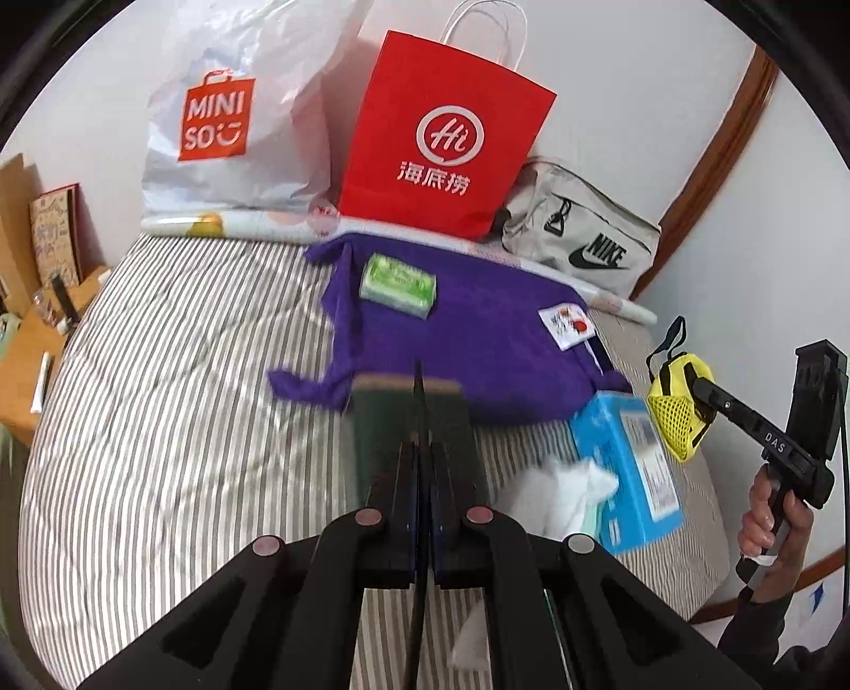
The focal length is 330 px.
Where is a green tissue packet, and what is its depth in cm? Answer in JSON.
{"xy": [398, 284], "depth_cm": 31.9}
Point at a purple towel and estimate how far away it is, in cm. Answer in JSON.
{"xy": [468, 335], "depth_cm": 34.8}
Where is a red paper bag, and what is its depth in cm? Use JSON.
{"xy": [441, 138], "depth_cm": 33.1}
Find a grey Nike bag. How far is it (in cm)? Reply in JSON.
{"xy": [579, 234], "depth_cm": 44.0}
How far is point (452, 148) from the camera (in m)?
0.344
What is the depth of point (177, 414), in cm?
20.1
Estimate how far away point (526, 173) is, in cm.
42.3
